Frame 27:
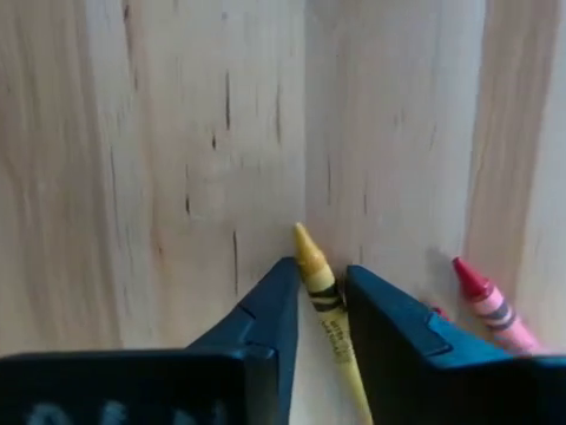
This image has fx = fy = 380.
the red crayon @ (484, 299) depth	90 millimetres
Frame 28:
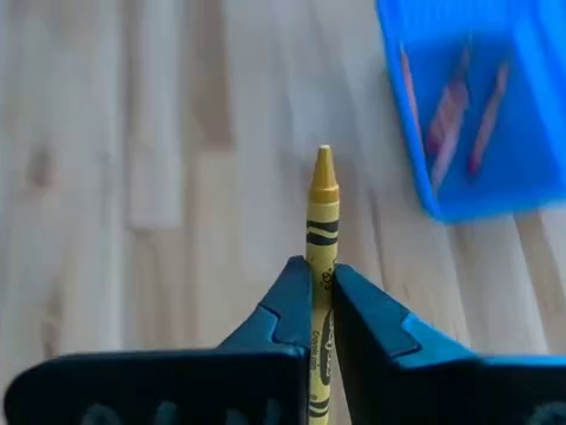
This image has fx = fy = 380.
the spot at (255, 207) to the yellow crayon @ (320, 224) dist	174 millimetres
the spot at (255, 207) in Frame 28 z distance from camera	267 millimetres
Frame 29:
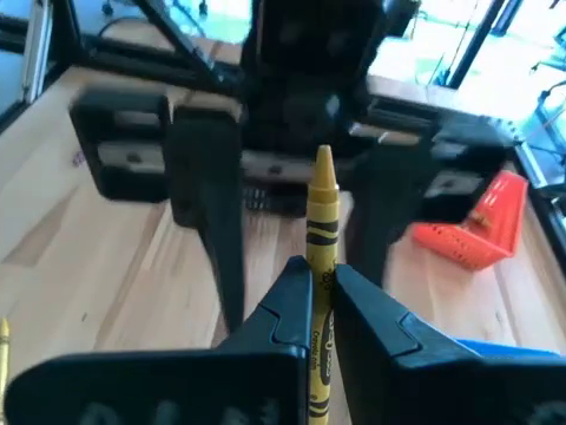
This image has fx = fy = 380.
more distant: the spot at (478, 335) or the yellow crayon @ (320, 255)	the spot at (478, 335)
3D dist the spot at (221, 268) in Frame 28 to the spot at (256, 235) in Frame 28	33 millimetres
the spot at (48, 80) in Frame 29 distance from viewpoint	561 millimetres
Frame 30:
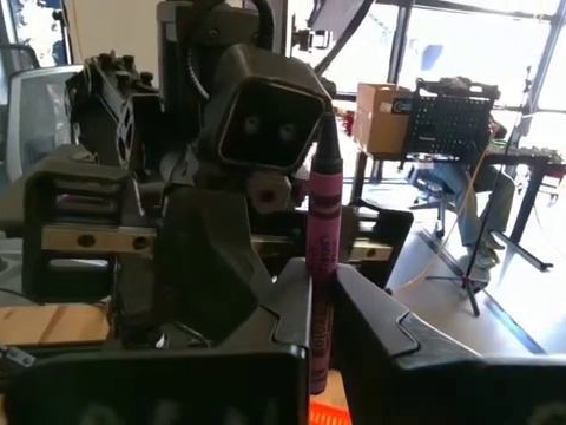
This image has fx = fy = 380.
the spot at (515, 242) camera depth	2921 millimetres
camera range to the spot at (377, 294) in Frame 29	83 millimetres
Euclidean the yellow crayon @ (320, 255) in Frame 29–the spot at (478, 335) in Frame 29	375 millimetres
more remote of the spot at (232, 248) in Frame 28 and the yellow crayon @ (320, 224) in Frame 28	the spot at (232, 248) in Frame 28
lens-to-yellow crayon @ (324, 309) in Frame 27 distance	100 millimetres
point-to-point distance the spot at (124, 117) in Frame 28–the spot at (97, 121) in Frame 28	22 millimetres
